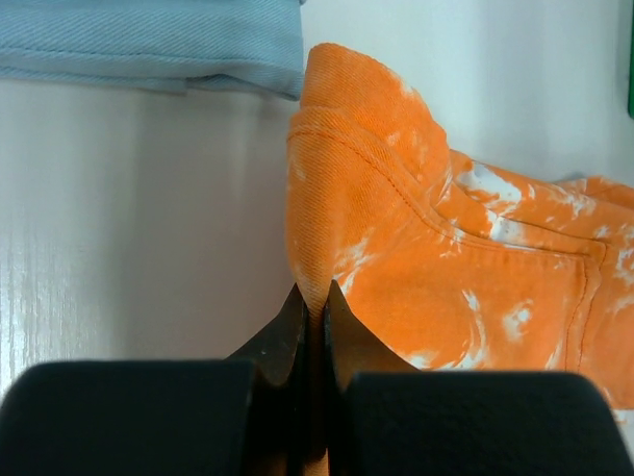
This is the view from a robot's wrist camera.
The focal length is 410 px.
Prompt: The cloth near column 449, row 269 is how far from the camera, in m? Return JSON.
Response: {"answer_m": 0.257}

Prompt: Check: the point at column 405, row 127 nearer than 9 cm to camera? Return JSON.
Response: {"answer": false}

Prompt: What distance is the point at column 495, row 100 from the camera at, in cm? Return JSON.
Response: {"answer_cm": 31.2}

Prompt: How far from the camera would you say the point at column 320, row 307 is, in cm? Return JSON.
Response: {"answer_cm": 11.4}

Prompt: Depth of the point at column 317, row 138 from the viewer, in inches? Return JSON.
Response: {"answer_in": 5.2}

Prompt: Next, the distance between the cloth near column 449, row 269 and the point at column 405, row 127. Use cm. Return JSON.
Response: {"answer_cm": 12.7}

